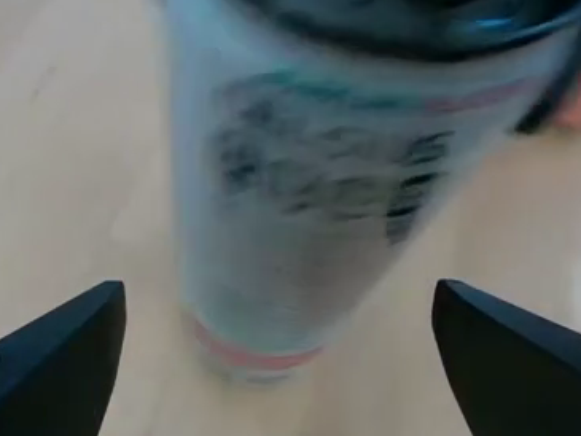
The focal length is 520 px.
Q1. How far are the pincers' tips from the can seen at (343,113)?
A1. It measures 0.052 meters.

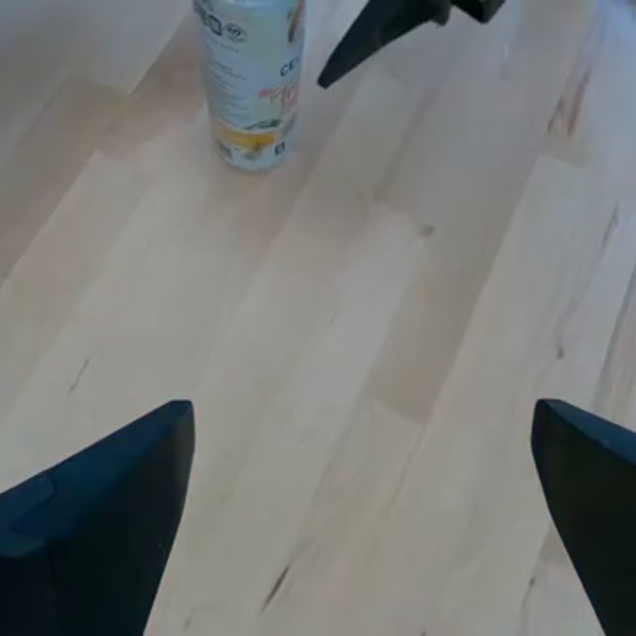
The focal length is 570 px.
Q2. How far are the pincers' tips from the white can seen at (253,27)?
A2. It measures 0.237 meters.

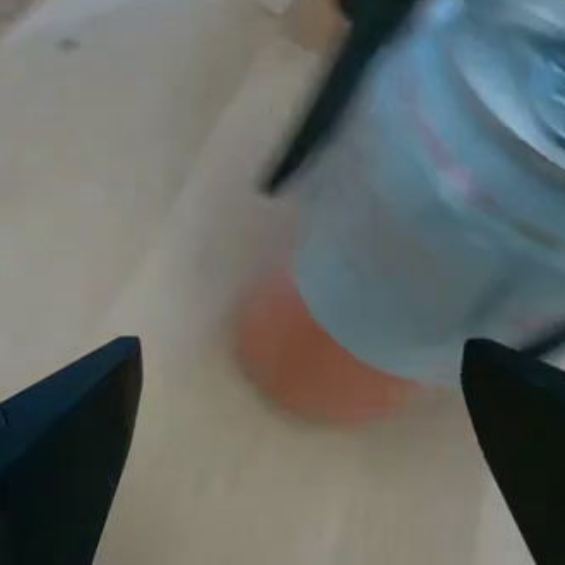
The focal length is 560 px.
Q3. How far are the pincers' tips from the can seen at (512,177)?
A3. It measures 0.052 meters.

